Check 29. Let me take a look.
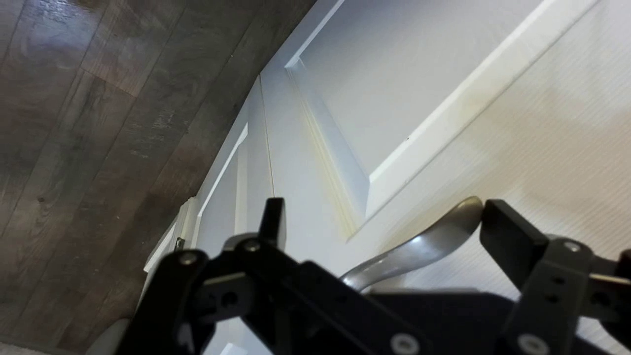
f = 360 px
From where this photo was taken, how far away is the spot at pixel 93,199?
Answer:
About 44.9 inches
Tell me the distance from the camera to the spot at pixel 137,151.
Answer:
About 43.0 inches
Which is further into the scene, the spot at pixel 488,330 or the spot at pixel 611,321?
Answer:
The spot at pixel 611,321
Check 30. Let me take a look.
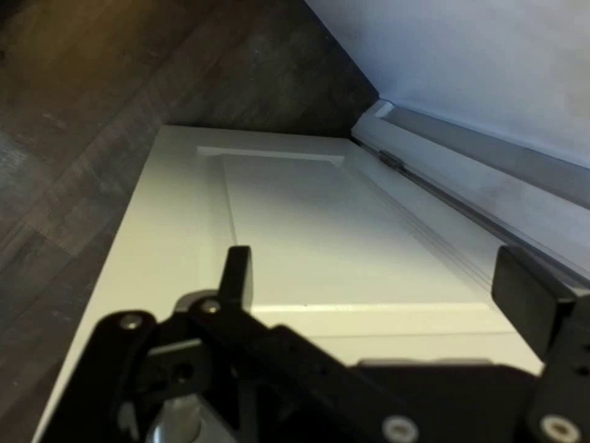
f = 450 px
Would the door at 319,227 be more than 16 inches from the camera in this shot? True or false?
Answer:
True
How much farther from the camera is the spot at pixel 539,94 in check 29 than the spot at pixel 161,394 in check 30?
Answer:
5.2 inches
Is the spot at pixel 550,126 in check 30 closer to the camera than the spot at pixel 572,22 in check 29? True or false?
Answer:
False
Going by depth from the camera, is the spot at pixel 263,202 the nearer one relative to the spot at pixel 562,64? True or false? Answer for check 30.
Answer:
False
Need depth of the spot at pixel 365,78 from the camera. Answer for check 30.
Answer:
About 44.4 inches
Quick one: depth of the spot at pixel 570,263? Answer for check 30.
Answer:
About 19.0 inches
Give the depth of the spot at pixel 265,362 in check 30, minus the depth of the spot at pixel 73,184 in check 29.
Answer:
-40.2 inches
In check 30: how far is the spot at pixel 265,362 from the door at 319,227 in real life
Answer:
About 18.6 inches
